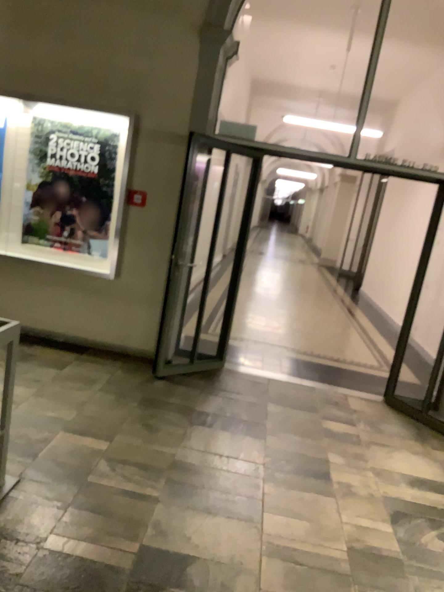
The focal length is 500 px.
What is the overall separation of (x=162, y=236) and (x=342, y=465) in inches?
98.1

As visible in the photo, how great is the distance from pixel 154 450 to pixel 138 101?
9.77ft

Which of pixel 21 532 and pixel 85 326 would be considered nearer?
pixel 21 532

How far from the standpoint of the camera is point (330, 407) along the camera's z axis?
439 centimetres

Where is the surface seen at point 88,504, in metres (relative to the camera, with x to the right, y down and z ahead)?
(-0.69, 1.11, 2.56)

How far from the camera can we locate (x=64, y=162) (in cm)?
455

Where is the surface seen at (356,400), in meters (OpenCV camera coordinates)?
(1.26, 1.03, 4.64)

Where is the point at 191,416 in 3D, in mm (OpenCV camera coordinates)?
(-223, 965, 3785)

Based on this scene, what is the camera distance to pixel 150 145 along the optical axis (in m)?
4.45

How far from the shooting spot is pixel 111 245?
15.0ft

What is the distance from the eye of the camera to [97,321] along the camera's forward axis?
189 inches

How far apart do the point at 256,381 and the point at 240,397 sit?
0.46 m

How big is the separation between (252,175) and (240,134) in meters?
0.46

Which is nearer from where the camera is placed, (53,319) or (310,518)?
(310,518)

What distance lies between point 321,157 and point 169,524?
3.30 meters

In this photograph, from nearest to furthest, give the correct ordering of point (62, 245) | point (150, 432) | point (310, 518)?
point (310, 518)
point (150, 432)
point (62, 245)

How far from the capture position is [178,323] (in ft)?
14.4

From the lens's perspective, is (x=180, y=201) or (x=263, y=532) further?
(x=180, y=201)

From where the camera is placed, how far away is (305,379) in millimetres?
4930

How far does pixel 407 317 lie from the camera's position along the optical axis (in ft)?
15.0

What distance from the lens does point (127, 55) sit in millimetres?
4359

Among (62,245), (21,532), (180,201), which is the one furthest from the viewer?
(62,245)

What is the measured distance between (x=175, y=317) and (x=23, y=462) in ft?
6.13
